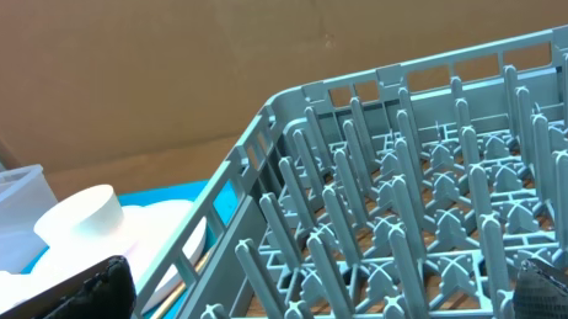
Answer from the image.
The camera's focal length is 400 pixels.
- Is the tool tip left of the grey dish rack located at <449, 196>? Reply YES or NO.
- YES.
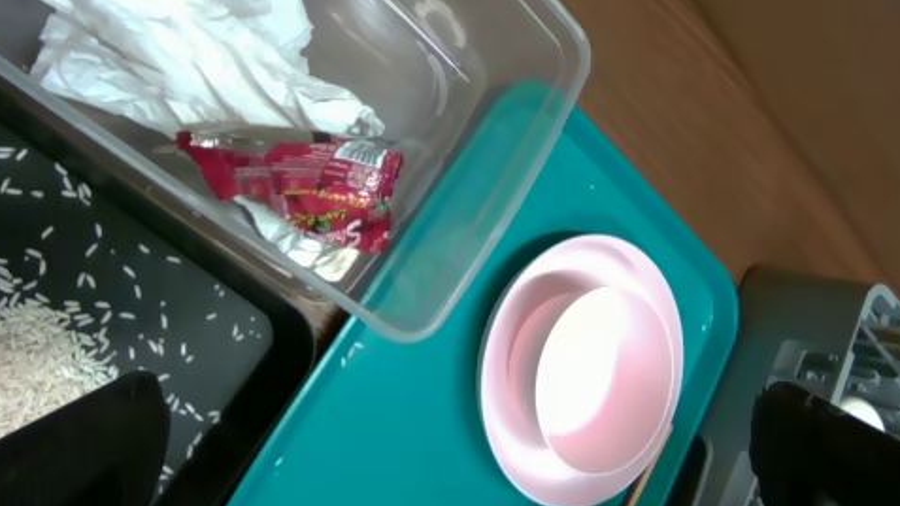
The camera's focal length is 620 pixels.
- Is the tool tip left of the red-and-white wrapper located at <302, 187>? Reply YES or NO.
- NO.
